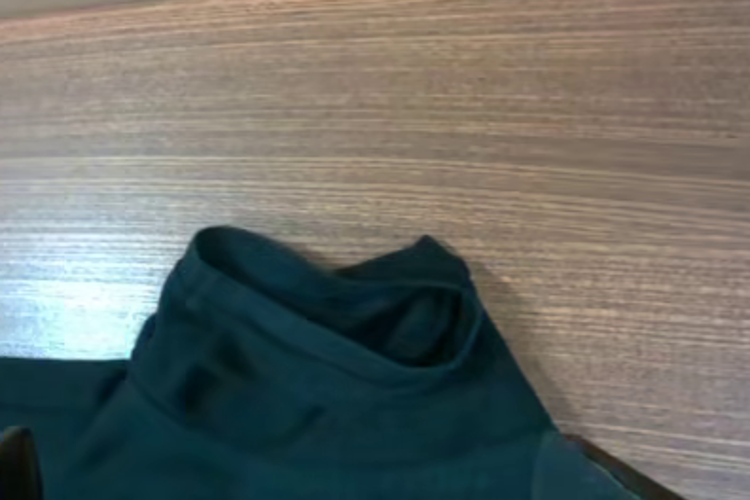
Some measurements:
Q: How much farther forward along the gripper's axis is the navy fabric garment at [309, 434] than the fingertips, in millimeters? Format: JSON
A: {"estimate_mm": 128}
